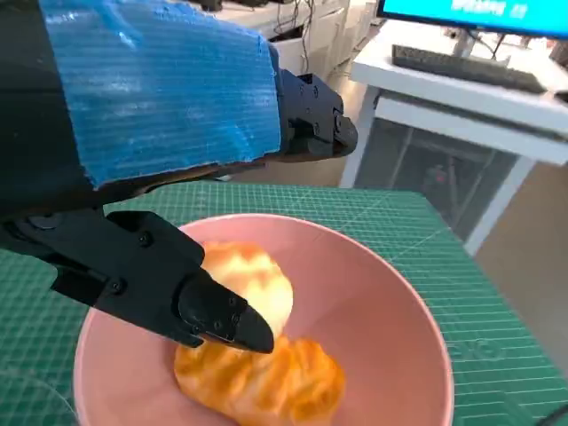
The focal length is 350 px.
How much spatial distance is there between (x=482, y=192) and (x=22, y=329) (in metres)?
1.359

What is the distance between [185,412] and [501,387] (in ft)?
0.816

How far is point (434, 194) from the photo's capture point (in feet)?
4.500

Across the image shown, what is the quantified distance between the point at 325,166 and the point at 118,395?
1803 mm

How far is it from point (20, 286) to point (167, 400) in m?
0.185

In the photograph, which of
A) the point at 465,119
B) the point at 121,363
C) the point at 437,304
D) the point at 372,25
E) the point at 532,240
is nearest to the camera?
the point at 121,363

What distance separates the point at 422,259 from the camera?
15.61 inches

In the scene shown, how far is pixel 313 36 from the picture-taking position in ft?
7.362

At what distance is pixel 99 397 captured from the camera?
0.155 m

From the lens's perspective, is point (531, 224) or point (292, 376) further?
point (531, 224)

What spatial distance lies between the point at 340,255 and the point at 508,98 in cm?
85.2

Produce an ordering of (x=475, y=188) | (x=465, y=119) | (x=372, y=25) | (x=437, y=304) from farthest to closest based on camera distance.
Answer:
(x=372, y=25)
(x=475, y=188)
(x=465, y=119)
(x=437, y=304)

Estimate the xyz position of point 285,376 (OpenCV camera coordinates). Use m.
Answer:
(0.001, 0.097, 0.208)

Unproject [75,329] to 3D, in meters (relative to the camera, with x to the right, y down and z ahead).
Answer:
(-0.160, 0.089, 0.267)

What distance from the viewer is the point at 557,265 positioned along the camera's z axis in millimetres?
1663

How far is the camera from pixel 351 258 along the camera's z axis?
10.16 inches

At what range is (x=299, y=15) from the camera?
1707mm

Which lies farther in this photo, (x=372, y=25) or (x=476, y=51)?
(x=372, y=25)

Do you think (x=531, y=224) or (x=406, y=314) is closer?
(x=406, y=314)

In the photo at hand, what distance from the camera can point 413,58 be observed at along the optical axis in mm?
985

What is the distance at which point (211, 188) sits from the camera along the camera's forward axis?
17.70 inches

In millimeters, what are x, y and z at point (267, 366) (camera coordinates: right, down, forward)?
(-9, 91, 210)

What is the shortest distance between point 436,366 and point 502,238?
190.4 centimetres
